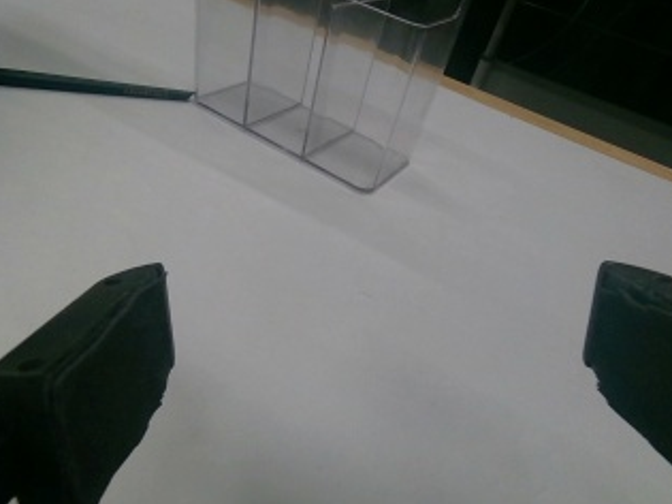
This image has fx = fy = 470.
What distance is the point at (547, 223) from the camera at? Tell me briefly.
26.9 centimeters, roughly.
Measure how far the organizer at (323, 82) and the pencil at (88, 84) are from each other. Tell me briefly.
Close to 13.8 centimeters.
Tell me the distance from the viewpoint to the pencil at (88, 84). Tell me briefly.
25.9 centimeters.
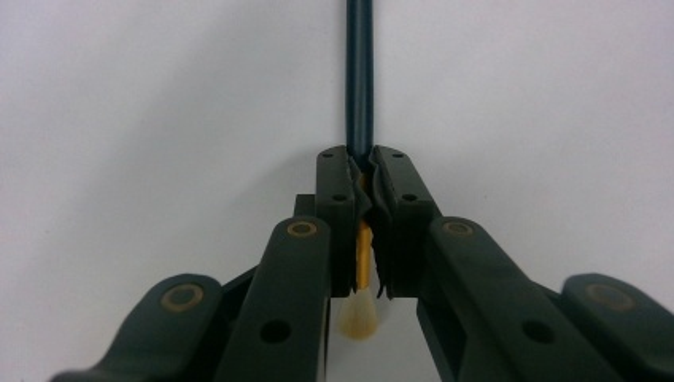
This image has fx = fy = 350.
What distance is the dark pencil at (360, 80) from the camera at? Tell me briefly.
9.9 centimeters, roughly.
Measure how far the dark pencil at (360, 80) and the point at (533, 23) are from each other. Tell me briefly.
Close to 5.6 centimeters.
Tell me the distance from the viewpoint to the point at (453, 31). Tell me briefly.
10.3 centimeters.
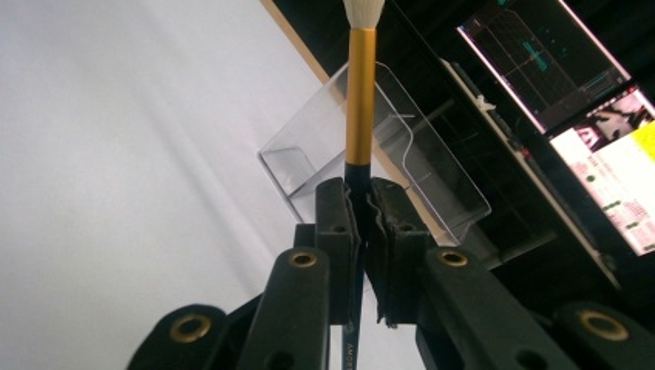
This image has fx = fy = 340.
What distance is the brush at (360, 93) from the camera at? Tell me briefly.
9.8 centimeters, roughly.
Measure how far the brush at (360, 93) and the point at (34, 244) are from each other. Tell me briefly.
Close to 13.0 centimeters.
Tell me the distance from the viewpoint to the point at (346, 295). Tell me briefly.
7.7 centimeters.
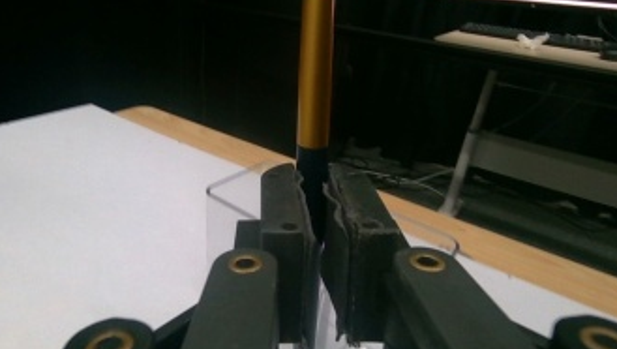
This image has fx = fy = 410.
What distance is the point at (203, 259) from the camera at? Tell me briefly.
32.7 centimeters, roughly.
Measure how far the point at (595, 244) and the point at (439, 124) are from each other. Tell me briefly.
Close to 79.4 centimeters.
Tell me the distance from the viewpoint to the point at (119, 209). Tell me briefly.
37.5 centimeters.
